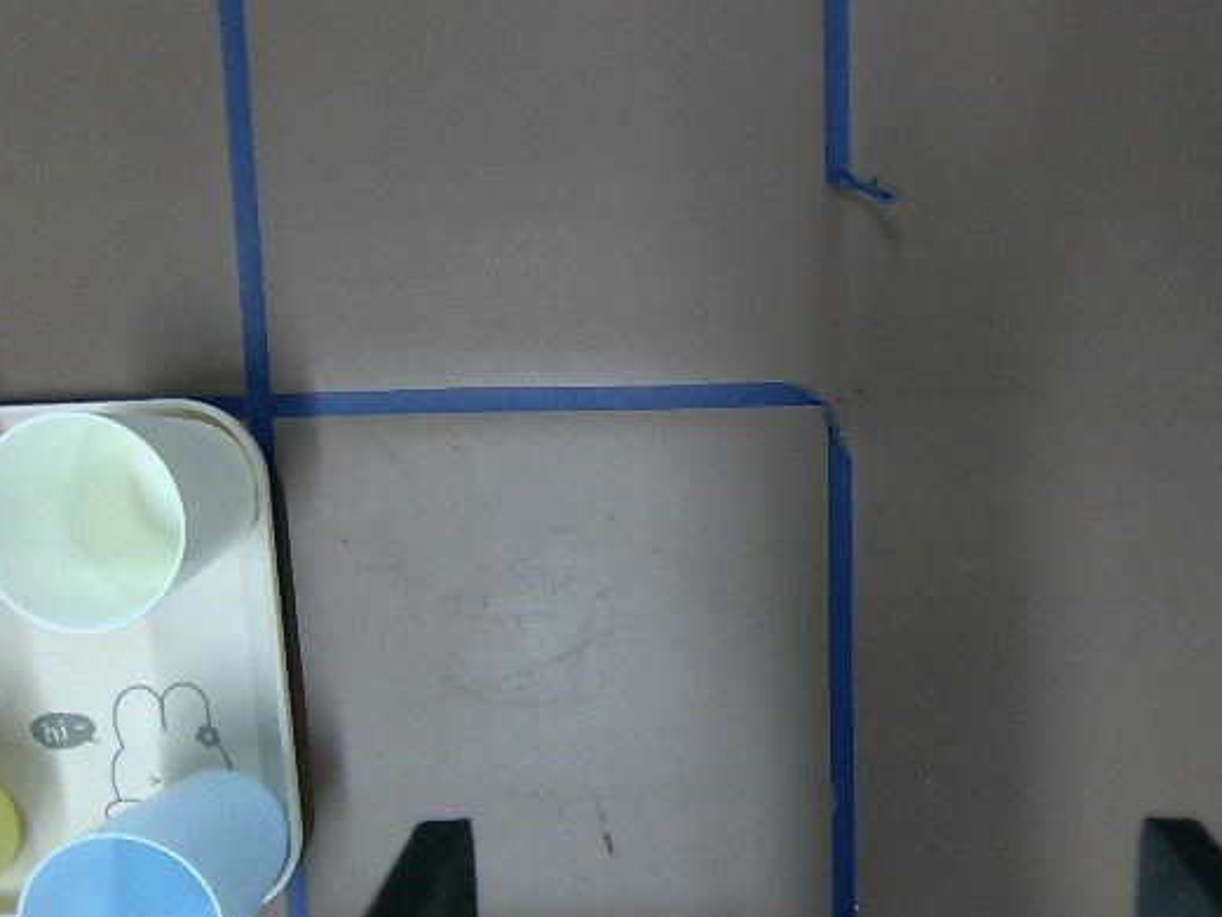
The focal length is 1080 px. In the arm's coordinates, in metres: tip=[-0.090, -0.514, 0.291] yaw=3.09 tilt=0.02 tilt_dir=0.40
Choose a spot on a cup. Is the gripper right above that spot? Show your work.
Cup: at (104, 510)
Where the gripper would land: (775, 506)
Gap right in the image ≈ -0.281 m
Gap up in the image ≈ 0.001 m
Image right, in the arm's axes = (cos(yaw), sin(yaw)) = (cos(3.09), sin(3.09)) = (-0.999, 0.052)
Image up, in the arm's axes = (-sin(yaw), cos(yaw)) = (-0.052, -0.999)
Move = gap right × image right + gap up × image up = -0.281 × (-0.999, 0.052) + 0.001 × (-0.052, -0.999) = (0.281, -0.016) m
New position = tip + move = (-0.090, -0.514) + (0.281, -0.016) = (0.191, -0.530) m
Distance to move = √(0.281² + (-0.016)²) = 0.281 m
Lined up (within 0.02 m)? 0.281 ≥ 0.02, so no
